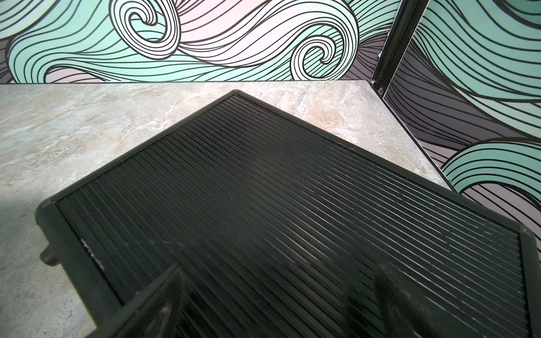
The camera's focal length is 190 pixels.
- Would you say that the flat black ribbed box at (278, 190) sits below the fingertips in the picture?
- No.
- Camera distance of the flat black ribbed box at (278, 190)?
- 158 mm or so.
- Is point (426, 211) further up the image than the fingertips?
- Yes.
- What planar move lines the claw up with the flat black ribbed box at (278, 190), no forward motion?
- Approximately 2 mm to the right and 2 mm up.
